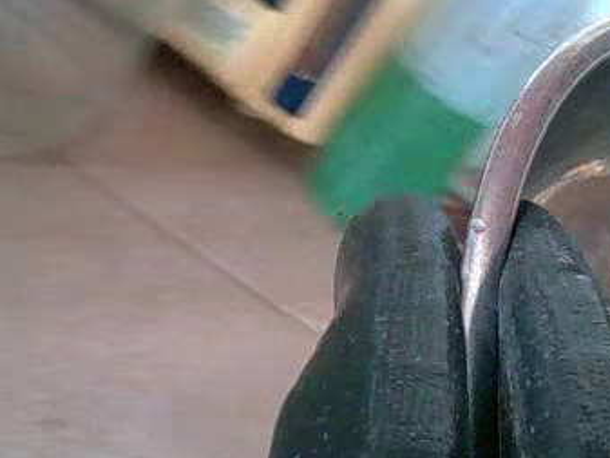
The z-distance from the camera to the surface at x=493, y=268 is 78 millimetres.
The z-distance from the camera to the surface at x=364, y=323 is 67 millimetres.
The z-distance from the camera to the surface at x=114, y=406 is 211 millimetres.
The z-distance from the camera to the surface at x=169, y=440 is 212 millimetres.
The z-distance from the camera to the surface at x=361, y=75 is 322 millimetres.
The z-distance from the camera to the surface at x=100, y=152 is 296 millimetres.
